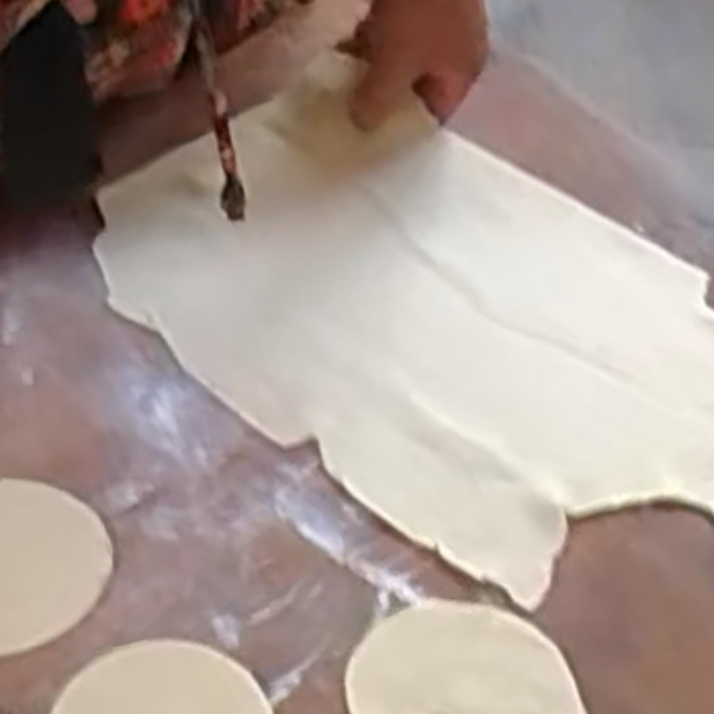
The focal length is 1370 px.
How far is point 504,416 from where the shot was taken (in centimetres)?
60.1

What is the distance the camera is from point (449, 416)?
0.60 meters

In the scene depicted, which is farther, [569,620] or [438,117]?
[438,117]

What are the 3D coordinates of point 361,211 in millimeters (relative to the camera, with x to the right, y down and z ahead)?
(2, -71, 672)

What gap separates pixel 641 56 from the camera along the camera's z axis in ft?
5.18

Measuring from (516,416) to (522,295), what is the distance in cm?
7.4

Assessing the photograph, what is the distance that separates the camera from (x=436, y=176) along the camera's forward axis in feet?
2.26

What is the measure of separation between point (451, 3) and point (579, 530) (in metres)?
0.25

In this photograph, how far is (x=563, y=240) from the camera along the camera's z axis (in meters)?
0.67

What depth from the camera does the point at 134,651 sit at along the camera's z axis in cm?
52.1

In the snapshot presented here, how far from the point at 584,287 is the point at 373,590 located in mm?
196

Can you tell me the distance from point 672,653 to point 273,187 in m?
0.30

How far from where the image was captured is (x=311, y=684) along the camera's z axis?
51.6cm

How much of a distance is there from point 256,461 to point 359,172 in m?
0.18

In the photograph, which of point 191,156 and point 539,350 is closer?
point 539,350

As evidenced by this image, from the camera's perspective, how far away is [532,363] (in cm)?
62.2

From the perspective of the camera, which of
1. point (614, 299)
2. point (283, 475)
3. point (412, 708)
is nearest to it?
point (412, 708)

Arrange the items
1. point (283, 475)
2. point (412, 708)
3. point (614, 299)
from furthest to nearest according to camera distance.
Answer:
1. point (614, 299)
2. point (283, 475)
3. point (412, 708)

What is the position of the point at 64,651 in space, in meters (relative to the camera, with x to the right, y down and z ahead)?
(-0.113, 0.114, 0.521)

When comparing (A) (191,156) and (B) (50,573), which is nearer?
(B) (50,573)

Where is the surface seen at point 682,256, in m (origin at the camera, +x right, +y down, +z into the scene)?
(0.158, -0.048, 0.672)

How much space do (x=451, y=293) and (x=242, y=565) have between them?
174 mm

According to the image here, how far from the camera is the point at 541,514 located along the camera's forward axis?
1.860ft
